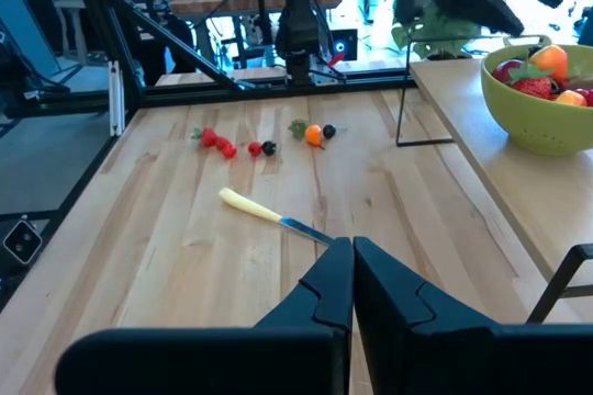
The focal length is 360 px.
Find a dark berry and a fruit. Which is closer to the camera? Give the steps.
Dark berry: pixel (268, 146), depth: about 61.2 cm
Fruit: pixel (549, 59), depth: about 32.1 cm
Comparison: 32.1 < 61.2
Closer to the camera: fruit
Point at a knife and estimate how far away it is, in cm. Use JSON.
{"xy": [242, 203], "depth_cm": 51.0}
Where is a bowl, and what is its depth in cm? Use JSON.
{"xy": [557, 130], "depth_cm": 28.8}
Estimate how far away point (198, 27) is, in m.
1.565
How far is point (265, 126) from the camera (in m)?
0.691
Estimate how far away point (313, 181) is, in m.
0.556
